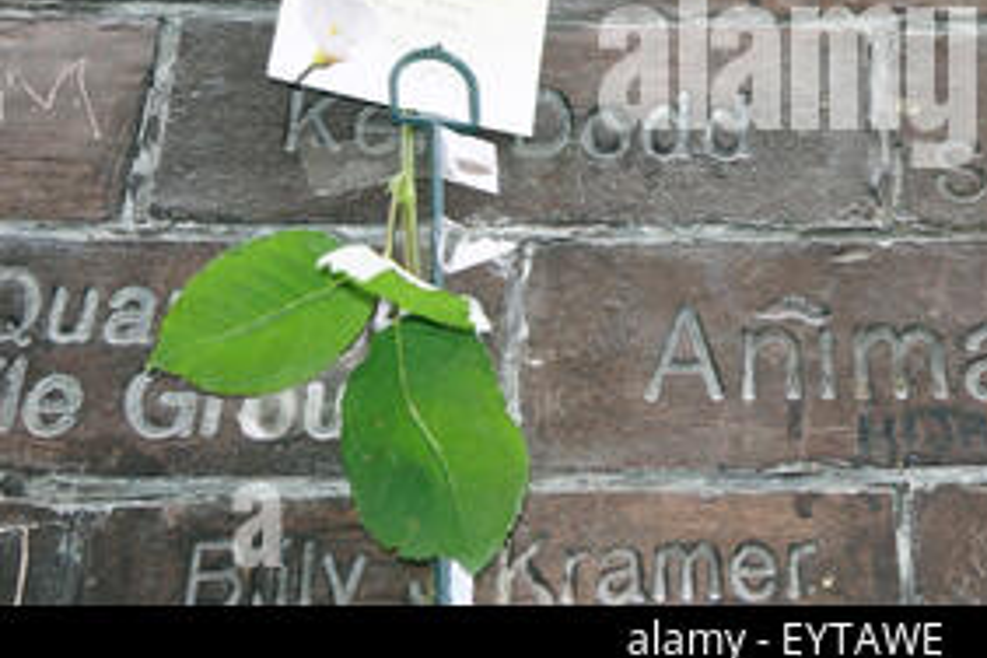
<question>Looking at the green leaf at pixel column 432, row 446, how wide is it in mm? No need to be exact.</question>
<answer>Around 46 millimeters.</answer>
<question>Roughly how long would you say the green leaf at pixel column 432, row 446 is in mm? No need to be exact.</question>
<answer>Around 67 millimeters.</answer>
